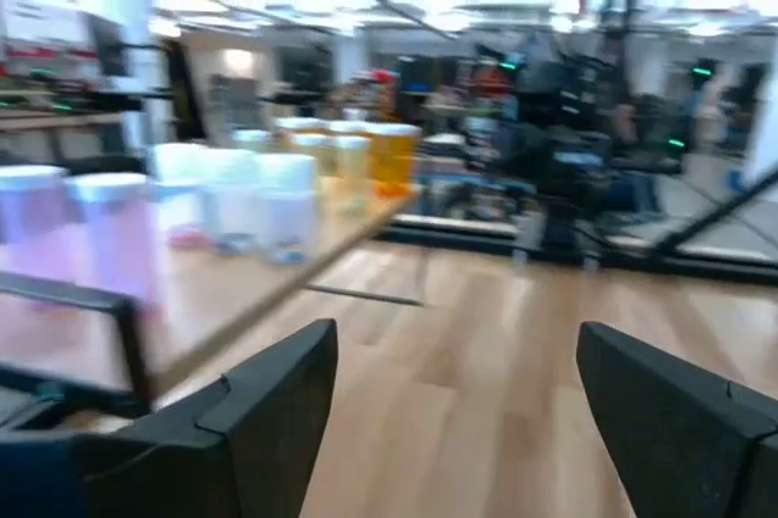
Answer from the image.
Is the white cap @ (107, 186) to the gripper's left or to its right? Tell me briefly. Left, judging by the image.
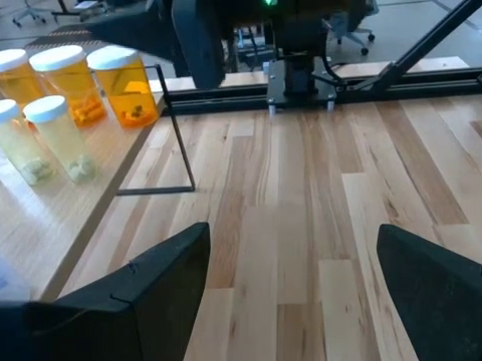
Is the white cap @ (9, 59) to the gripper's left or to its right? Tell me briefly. Left, judging by the image.
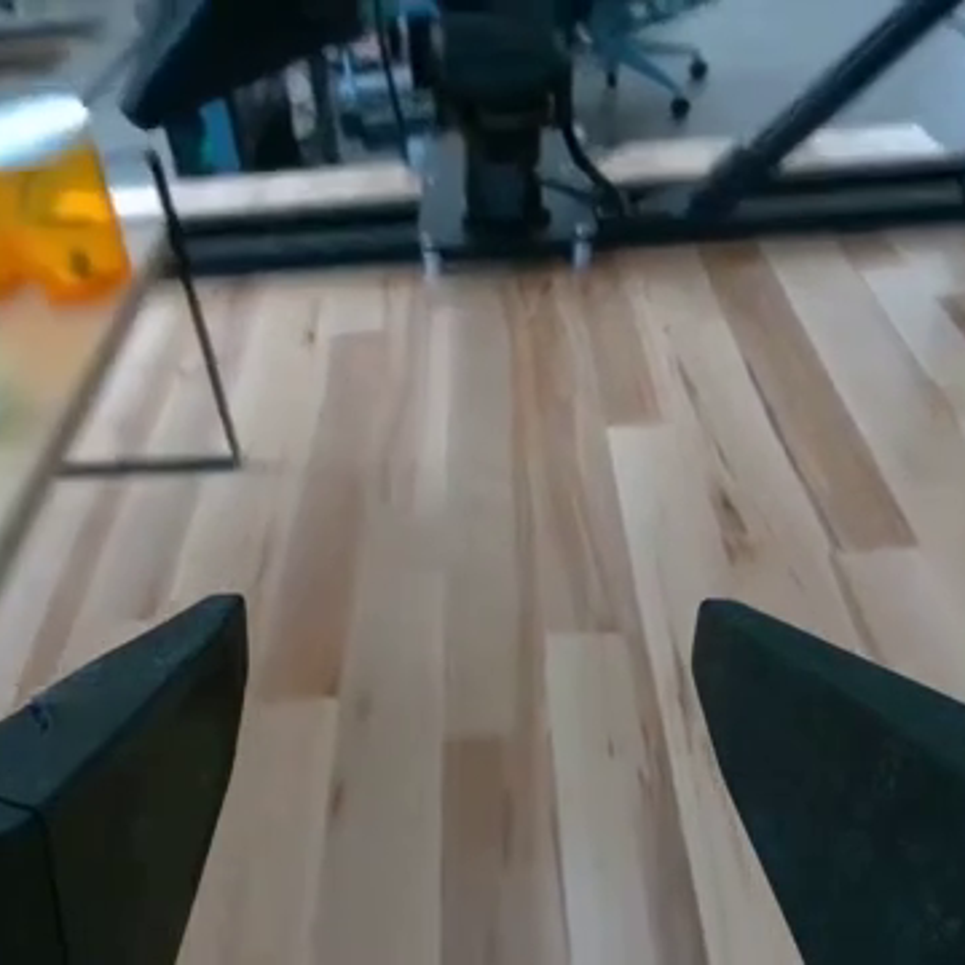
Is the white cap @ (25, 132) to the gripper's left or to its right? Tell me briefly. Left, judging by the image.
